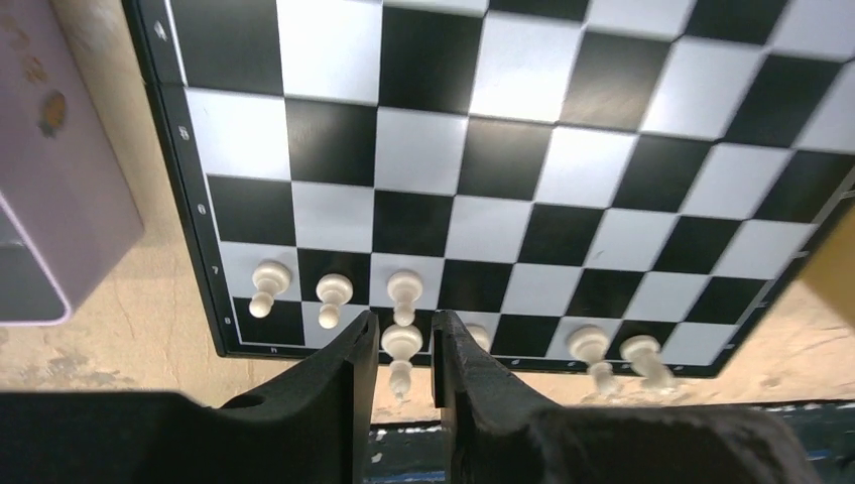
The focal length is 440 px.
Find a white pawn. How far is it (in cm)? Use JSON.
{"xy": [334, 289], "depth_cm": 19.0}
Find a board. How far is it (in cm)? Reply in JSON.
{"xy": [577, 155], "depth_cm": 16.1}
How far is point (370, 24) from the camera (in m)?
0.132
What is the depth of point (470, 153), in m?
0.159
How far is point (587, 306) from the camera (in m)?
0.210
